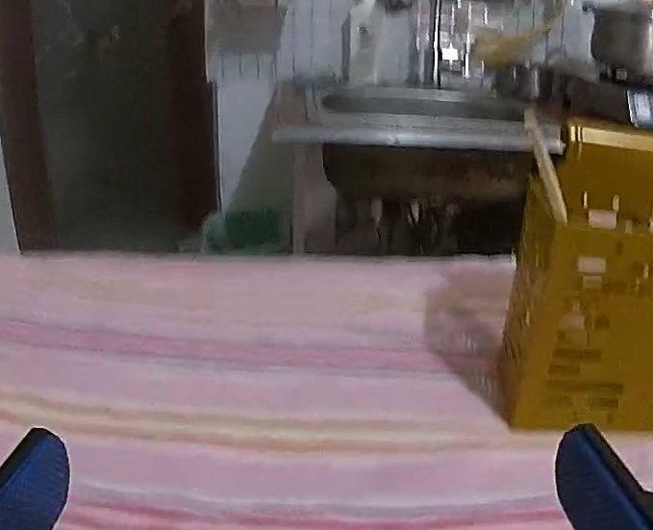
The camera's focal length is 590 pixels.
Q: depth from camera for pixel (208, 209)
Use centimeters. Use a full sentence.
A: Seen from the camera, pixel (208, 209) lies at a depth of 169.9 cm.
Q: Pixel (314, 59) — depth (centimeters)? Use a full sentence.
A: Pixel (314, 59) appears at a camera distance of 151.4 cm.
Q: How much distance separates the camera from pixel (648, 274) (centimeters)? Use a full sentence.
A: In camera coordinates, pixel (648, 274) has a depth of 28.2 cm.
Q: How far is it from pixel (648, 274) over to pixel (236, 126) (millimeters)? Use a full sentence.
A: The real-world distance between pixel (648, 274) and pixel (236, 126) is approximately 1425 mm.
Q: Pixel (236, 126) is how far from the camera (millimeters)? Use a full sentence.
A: Pixel (236, 126) has a depth from the camera of 1589 mm.
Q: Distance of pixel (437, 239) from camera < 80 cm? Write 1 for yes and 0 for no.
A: 0
